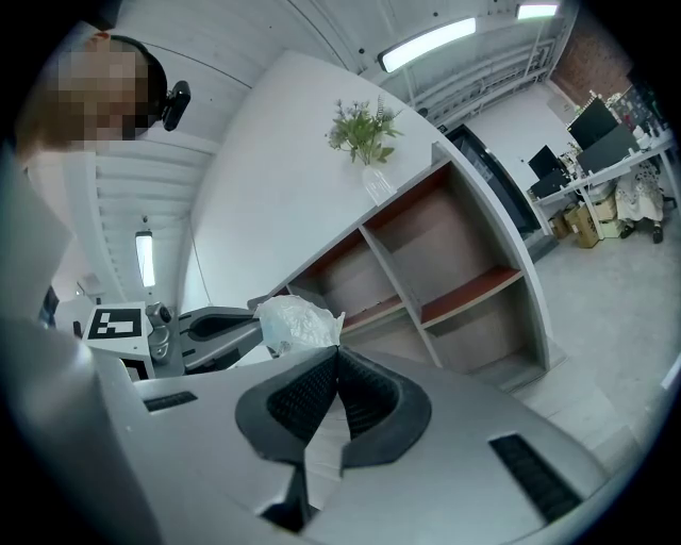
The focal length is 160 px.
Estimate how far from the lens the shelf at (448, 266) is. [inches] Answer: It's roughly 15.9 in from the lens.
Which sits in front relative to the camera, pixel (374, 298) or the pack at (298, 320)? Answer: the pack at (298, 320)
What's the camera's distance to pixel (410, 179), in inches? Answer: Approximately 16.5 in.
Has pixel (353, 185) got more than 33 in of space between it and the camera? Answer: no
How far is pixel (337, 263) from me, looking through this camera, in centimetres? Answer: Looks like 56.6 cm.
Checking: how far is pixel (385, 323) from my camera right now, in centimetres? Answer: The depth is 50.5 cm.
